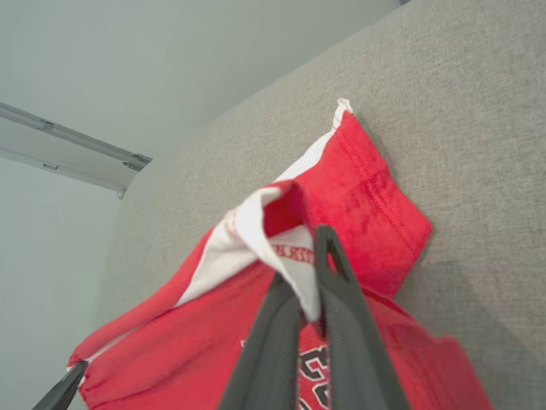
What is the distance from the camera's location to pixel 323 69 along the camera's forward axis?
30.0 centimetres

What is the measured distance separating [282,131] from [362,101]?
8.9 centimetres

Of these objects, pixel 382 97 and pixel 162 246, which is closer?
pixel 382 97

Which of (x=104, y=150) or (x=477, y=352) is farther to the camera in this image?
(x=104, y=150)

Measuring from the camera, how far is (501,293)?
13.9 cm

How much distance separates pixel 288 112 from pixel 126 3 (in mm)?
464

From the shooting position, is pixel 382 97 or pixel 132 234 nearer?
pixel 382 97

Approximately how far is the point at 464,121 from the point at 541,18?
0.239ft

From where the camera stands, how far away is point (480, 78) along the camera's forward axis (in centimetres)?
17.9

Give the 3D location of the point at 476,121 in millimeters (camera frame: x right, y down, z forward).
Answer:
(119, -49, 172)

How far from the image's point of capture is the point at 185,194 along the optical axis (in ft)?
1.39

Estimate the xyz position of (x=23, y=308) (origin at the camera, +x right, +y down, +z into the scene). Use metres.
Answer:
(-0.580, 0.241, 0.759)

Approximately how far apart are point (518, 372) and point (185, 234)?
1.100 ft

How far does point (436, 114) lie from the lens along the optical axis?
0.19 metres

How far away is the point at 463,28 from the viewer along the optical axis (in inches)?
7.85

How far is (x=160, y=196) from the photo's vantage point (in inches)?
19.16

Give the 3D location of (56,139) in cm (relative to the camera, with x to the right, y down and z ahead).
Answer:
(-60.3, -18.2, 92.1)

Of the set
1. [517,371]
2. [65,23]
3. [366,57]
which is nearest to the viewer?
[517,371]

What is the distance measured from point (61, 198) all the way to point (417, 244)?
3.130 ft

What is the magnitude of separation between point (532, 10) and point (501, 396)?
0.703 ft

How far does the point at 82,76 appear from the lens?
73.2 cm

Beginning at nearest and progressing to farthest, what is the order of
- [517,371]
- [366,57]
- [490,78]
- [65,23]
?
[517,371] < [490,78] < [366,57] < [65,23]

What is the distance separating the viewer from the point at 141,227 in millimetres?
510
